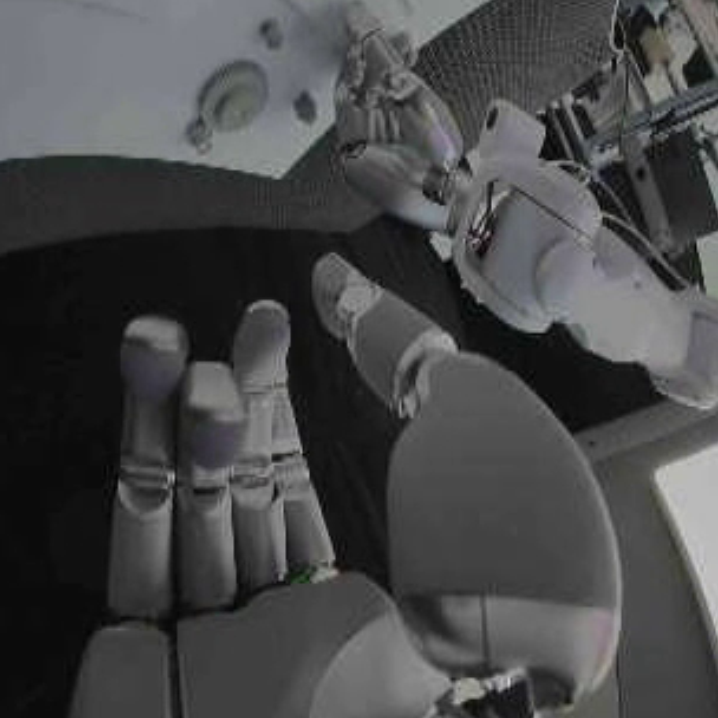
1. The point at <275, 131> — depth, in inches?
12.2 in.
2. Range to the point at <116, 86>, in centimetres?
15.3 cm.
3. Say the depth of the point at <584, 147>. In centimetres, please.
88.2 cm.
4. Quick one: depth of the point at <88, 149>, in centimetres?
17.7 cm.
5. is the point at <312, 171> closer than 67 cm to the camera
Yes.
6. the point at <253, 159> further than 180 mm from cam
Yes.
